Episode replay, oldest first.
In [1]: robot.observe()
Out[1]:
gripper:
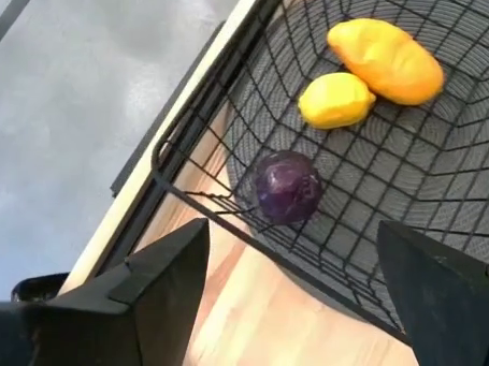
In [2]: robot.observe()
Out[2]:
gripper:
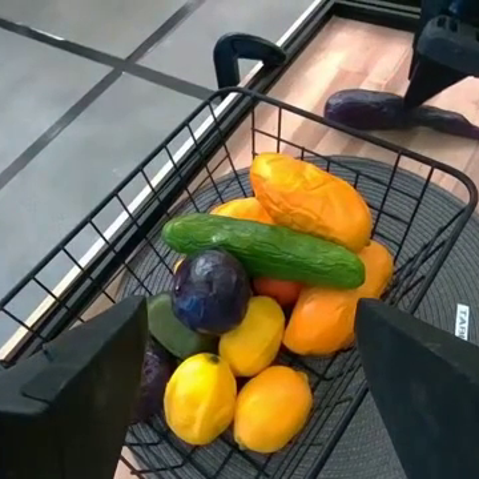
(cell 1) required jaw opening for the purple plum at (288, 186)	0.058 metres
